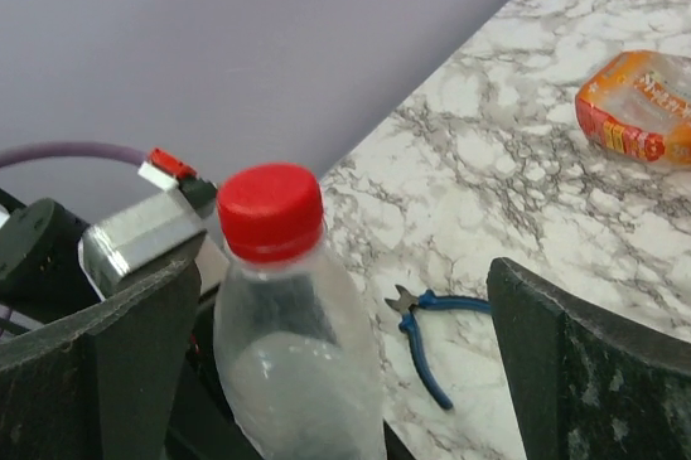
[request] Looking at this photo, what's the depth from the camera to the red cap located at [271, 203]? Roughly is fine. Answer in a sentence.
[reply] It's roughly 14 cm from the lens.
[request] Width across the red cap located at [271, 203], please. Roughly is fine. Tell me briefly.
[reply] Best guess: 3 cm.
